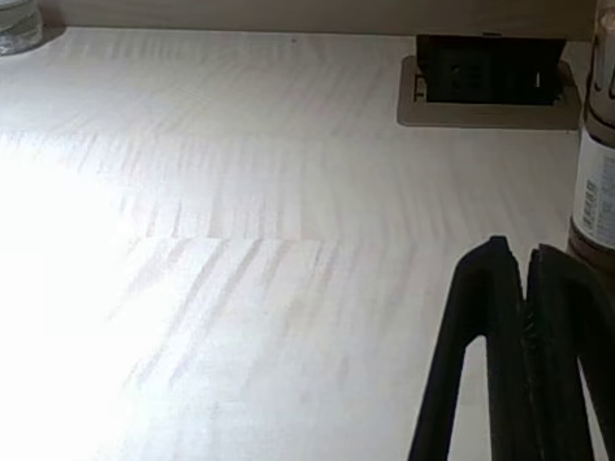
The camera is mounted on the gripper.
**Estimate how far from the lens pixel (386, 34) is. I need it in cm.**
Looks like 73.9cm.

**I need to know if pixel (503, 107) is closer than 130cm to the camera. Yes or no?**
yes

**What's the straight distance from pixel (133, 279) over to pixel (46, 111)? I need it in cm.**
roughly 22.6cm

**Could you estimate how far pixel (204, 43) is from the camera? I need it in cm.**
That's 74.1cm.

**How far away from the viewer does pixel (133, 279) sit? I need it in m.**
Around 0.462m.

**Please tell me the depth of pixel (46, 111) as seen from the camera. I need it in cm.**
64.0cm or so.

